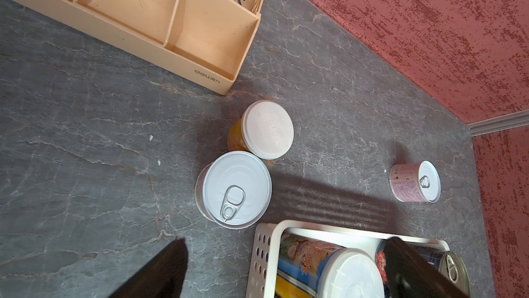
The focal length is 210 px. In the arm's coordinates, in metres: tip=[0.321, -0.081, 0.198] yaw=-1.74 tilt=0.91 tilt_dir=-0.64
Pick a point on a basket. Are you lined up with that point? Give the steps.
Basket: at (148, 0)
Going straight down, the gripper lands at: (219, 225)
Offset right in the image ≈ -0.099 m
Offset up in the image ≈ 0.234 m
Image right, in the arm's axes = (cos(yaw), sin(yaw)) = (cos(-1.74), sin(-1.74)) = (-0.168, -0.986)
Image up, in the arm's axes = (-sin(yaw), cos(yaw)) = (0.986, -0.168)
Move = offset right × image right + offset up × image up = -0.099 × (-0.168, -0.986) + 0.234 × (0.986, -0.168) = (0.247, 0.058) m
New position = tip + move = (0.321, -0.081) + (0.247, 0.058) = (0.568, -0.023) m
Length of the move = √(0.247² + 0.058²) = 0.254 m
Lined up (within 0.02 m)? 0.254 ≥ 0.02, so no
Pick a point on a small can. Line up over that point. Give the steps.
Small can: at (414, 179)
Going straight down, the gripper lands at: (219, 225)
Offset right in the image ≈ 0.365 m
Offset up in the image ≈ 0.057 m
Image right, in the arm's axes = (cos(yaw), sin(yaw)) = (cos(-1.74), sin(-1.74)) = (-0.168, -0.986)
Image up, in the arm's axes = (-sin(yaw), cos(yaw)) = (0.986, -0.168)
Move = offset right × image right + offset up × image up = 0.365 × (-0.168, -0.986) + 0.057 × (0.986, -0.168) = (-0.005, -0.369) m
New position = tip + move = (0.321, -0.081) + (-0.005, -0.369) = (0.316, -0.450) m
Length of the move = √((-0.005)² + (-0.369)²) = 0.369 m
Lined up before the move (within 0.02 m)? 0.369 ≥ 0.02, so no
